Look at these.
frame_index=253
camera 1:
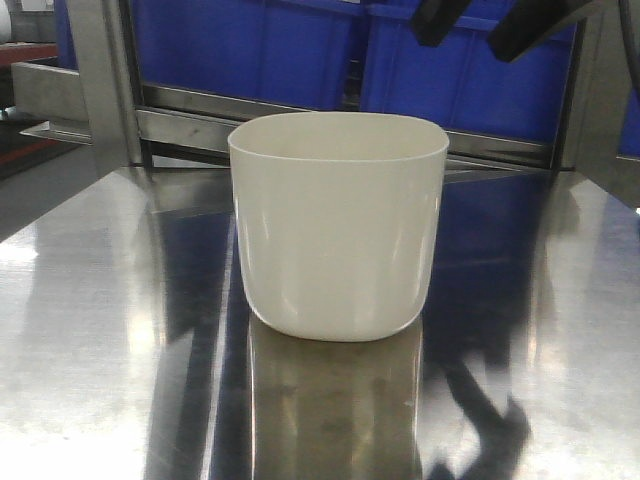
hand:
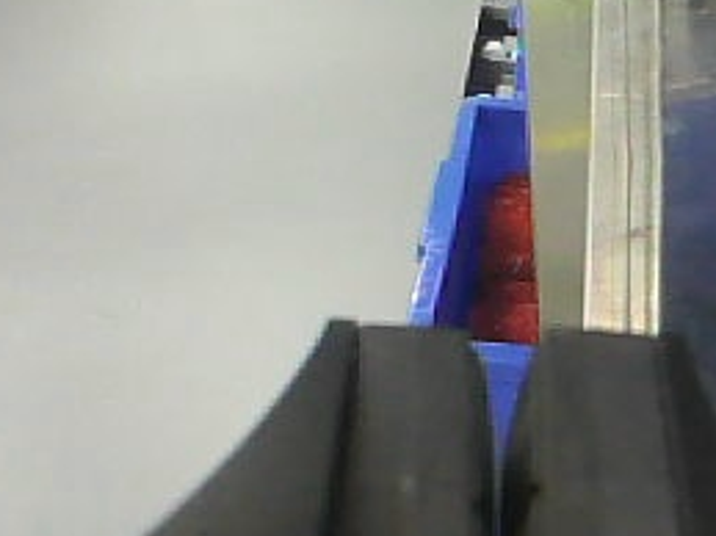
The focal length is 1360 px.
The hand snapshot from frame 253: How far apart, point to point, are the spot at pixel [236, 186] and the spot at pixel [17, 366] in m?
0.44 meters
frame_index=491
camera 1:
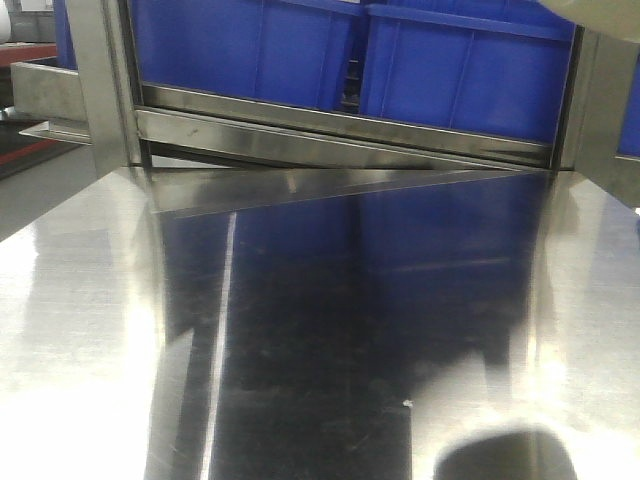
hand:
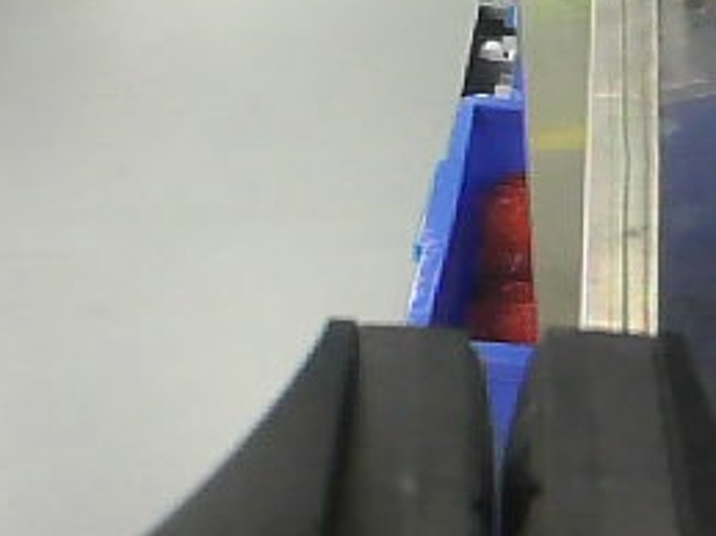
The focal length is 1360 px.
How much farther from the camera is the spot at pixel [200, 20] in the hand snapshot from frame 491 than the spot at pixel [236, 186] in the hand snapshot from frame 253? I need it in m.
0.55 meters
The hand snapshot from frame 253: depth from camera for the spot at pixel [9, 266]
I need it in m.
1.81 meters
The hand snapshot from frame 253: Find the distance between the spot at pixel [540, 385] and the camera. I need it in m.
0.10 meters
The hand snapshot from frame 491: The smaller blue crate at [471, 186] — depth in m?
1.01 meters
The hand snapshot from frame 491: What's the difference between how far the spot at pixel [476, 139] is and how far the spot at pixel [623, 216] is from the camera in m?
0.60 meters
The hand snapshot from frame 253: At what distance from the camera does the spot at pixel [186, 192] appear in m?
1.94 meters
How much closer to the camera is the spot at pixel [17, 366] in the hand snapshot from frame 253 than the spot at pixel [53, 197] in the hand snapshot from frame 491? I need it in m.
0.34 meters
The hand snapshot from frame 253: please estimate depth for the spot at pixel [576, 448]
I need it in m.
0.10 meters
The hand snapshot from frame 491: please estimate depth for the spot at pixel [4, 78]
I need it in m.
2.33 meters
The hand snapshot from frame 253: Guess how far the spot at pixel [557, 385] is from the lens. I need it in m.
0.10 meters
